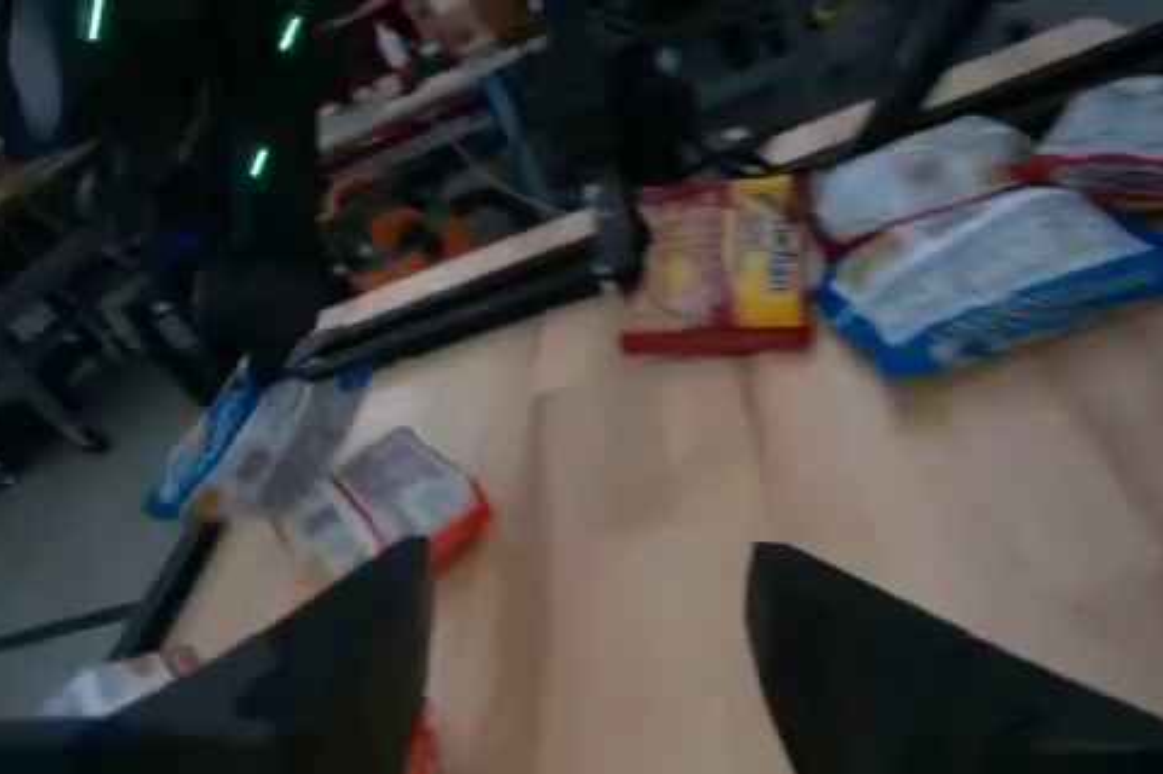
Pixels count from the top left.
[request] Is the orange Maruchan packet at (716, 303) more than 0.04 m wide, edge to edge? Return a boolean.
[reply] True
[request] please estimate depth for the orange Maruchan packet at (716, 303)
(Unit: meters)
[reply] 0.478 m
